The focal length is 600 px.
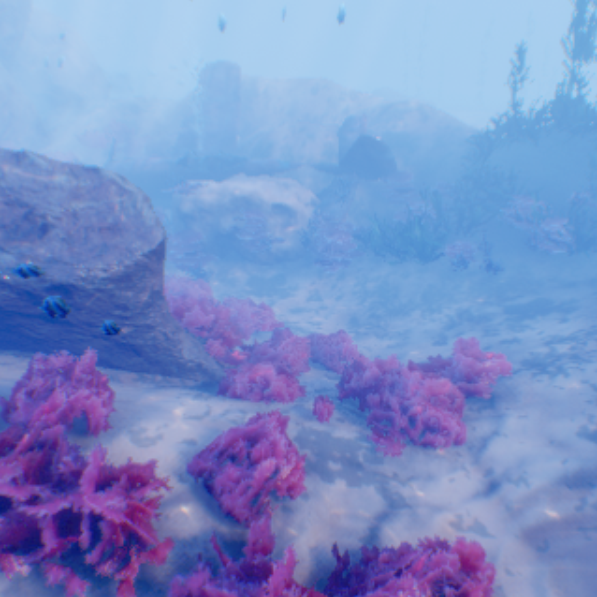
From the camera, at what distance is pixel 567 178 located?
55.4 ft

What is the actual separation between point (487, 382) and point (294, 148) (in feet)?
44.3

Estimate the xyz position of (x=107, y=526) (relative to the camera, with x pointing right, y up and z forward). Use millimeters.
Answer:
(-1478, -1818, 4776)

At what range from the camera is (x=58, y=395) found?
5.81m

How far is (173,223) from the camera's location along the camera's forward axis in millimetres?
20798

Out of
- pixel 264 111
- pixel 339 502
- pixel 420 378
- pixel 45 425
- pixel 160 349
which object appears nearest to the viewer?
pixel 45 425

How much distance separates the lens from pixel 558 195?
16851mm

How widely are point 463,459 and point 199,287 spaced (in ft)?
31.7

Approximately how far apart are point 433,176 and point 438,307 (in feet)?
24.8

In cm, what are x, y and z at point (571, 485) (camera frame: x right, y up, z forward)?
(313, -214, 644)

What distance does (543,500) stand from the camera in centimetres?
638

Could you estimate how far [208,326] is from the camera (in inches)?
415

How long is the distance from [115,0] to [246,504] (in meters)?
65.1

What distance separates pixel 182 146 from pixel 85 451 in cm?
1944

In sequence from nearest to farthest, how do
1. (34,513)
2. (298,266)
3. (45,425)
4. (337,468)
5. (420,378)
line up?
1. (34,513)
2. (45,425)
3. (337,468)
4. (420,378)
5. (298,266)

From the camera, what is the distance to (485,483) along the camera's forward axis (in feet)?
22.5

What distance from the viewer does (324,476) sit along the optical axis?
6.42m

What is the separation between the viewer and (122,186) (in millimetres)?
9237

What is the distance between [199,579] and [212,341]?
558 cm

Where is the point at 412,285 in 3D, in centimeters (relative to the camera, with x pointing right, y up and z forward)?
(309, 30, 1567)

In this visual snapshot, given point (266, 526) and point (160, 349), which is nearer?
point (266, 526)

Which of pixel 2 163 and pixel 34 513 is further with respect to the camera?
pixel 2 163
